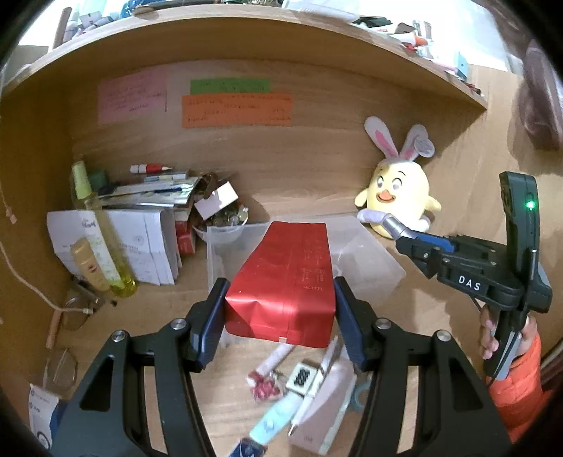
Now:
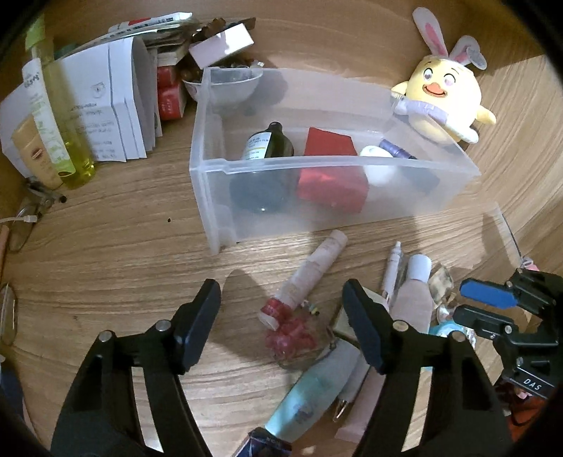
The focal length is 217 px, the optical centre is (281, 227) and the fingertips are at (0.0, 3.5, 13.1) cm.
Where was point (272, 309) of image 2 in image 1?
[253, 375]
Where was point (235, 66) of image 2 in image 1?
[227, 216]
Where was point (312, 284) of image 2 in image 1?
[276, 363]
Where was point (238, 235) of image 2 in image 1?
[235, 339]
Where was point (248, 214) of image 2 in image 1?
[242, 332]
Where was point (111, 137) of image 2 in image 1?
[149, 269]
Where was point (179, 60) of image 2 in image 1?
[188, 215]
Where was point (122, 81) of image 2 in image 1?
[156, 240]
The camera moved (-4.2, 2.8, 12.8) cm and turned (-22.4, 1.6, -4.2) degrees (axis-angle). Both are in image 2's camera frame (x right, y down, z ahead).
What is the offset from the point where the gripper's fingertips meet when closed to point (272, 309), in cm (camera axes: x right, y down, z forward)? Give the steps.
Same point in image 1: (253, 375)
Lens distortion: too large to triangulate
Depth by eye: about 11.6 cm
Right of the camera: about -0.5 cm
Down from the camera: about 4.7 cm
Offset = (right, down, depth) - fingertips = (-0.5, 4.7, 11.6) - (0.0, 3.5, 13.1) = (-0.5, 1.2, -1.5) cm
Between the fingers? yes
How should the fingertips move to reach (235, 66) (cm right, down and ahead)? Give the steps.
Same point in image 1: (227, 216)
Lens distortion: too large to triangulate
Depth by eye: about 21.6 cm
Right of the camera: about -5.9 cm
Down from the camera: about -20.5 cm
Offset = (right, down, depth) - fingertips = (-5.9, -20.5, 21.6) - (0.0, 3.5, 13.1) = (-5.9, -24.0, 8.5) cm
Between the fingers? no
